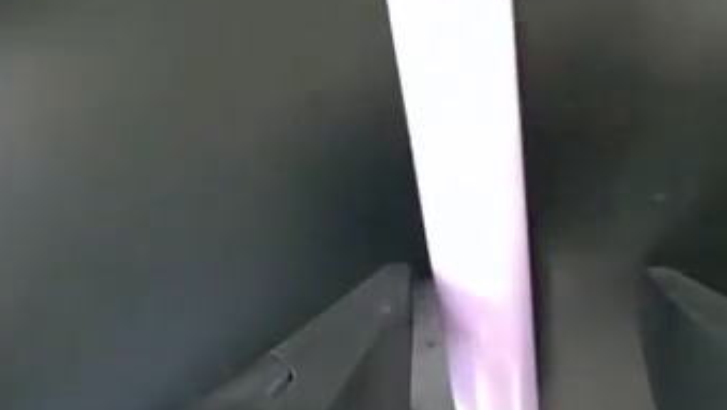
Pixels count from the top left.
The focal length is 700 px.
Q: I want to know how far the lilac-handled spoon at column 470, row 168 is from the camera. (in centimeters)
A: Depth: 9.5 cm.
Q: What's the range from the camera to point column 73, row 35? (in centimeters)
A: Around 11.6 cm.
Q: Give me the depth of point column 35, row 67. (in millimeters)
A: I'd say 120 mm.
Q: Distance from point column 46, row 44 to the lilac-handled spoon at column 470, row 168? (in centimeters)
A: Looks like 7.2 cm.
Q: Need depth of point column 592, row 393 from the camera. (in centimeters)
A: About 10.6 cm from the camera.
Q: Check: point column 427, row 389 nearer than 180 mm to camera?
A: yes
